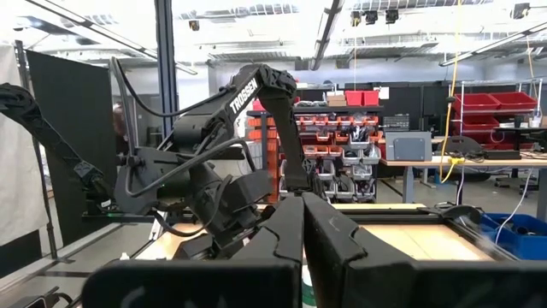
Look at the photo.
How far does the spot at x=41, y=176 lie from the point of view of this shot?

about 213cm

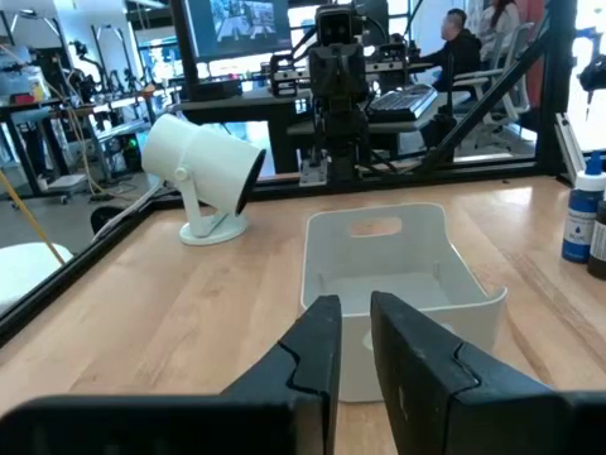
How far does the spot at x=160, y=123 lie from the point of view of this shot?

about 57cm

